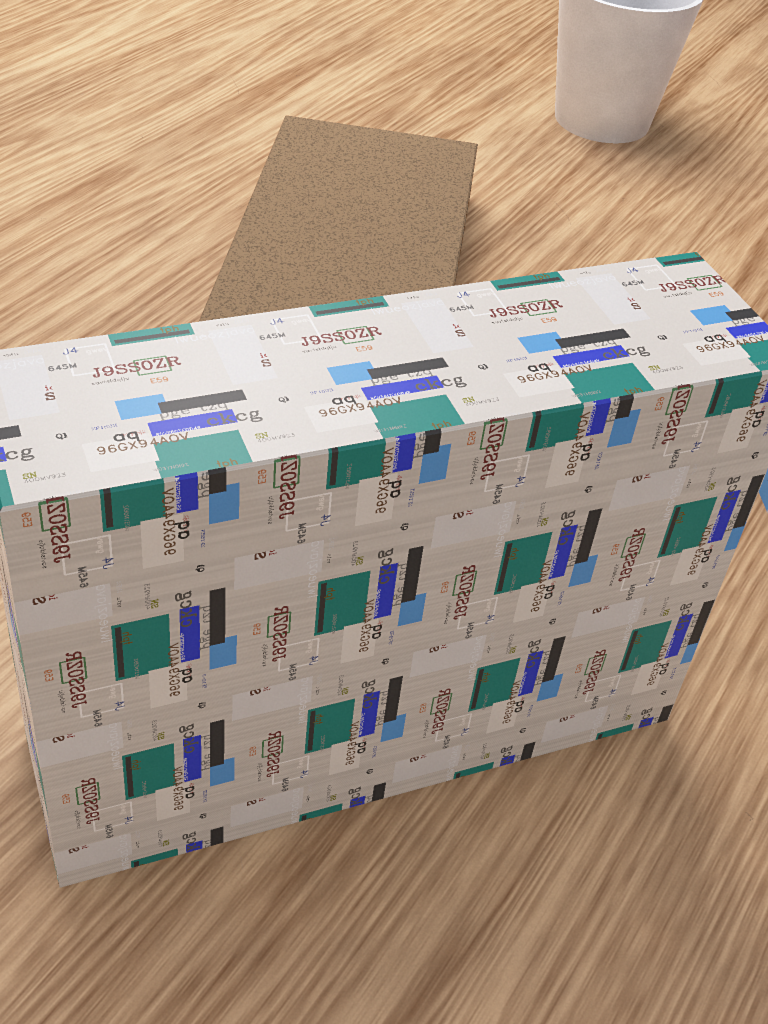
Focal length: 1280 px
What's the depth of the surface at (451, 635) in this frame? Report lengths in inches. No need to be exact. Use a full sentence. The surface at (451, 635) appears at a camera distance of 14 in.
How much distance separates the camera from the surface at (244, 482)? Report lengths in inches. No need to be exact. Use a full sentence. The distance from the camera to the surface at (244, 482) is 11 in.
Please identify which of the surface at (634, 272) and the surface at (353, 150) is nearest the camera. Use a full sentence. Of the two, the surface at (634, 272) and the surface at (353, 150), the one nearest the camera is the surface at (634, 272).
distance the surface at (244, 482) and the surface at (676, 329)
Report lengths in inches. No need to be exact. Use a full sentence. distance from the surface at (244, 482) to the surface at (676, 329) is roughly 5 in
